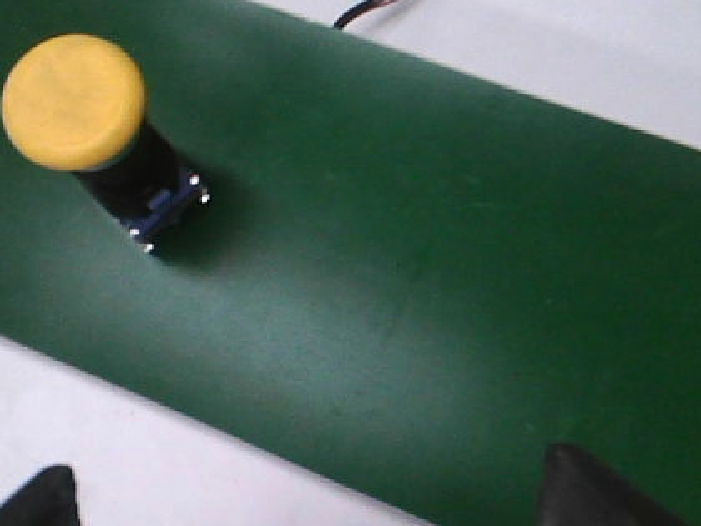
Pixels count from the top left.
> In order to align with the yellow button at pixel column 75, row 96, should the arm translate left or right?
left
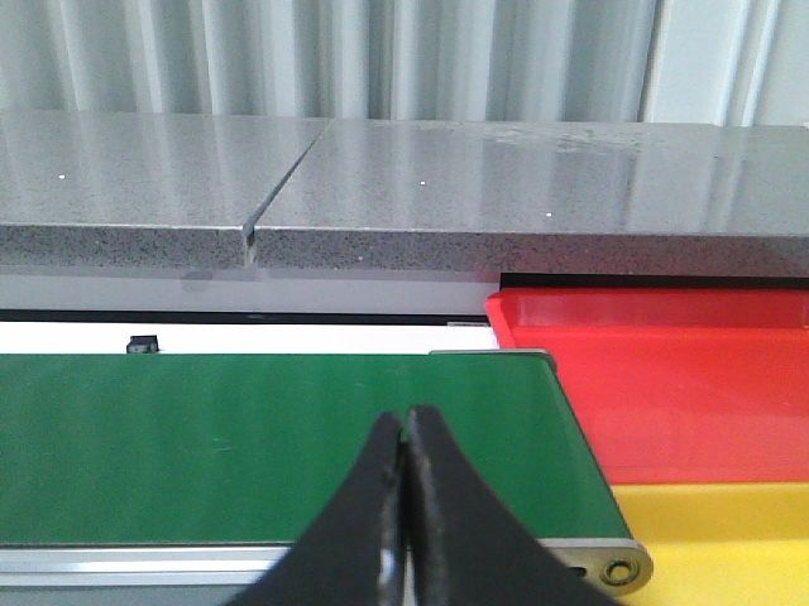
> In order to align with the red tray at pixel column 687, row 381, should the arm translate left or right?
right
